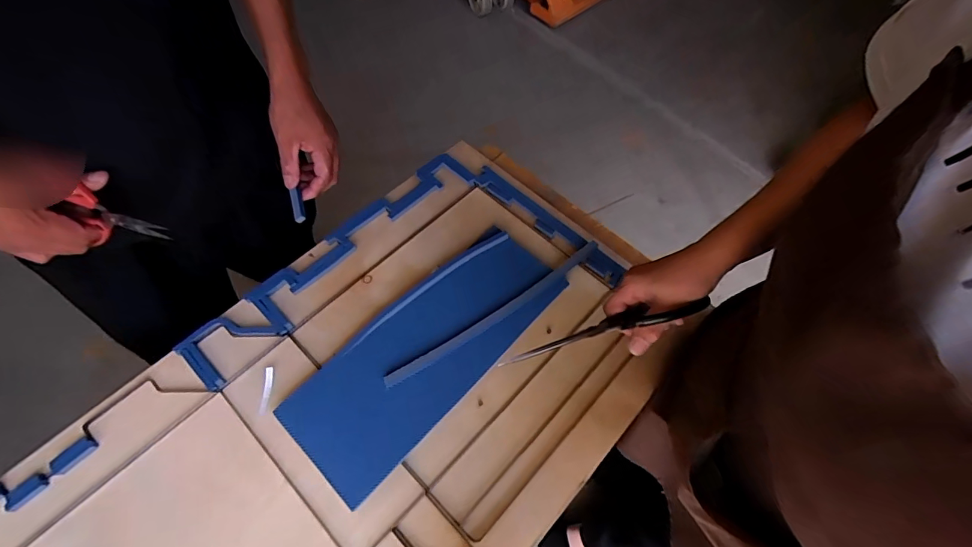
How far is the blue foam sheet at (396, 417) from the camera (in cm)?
56.2
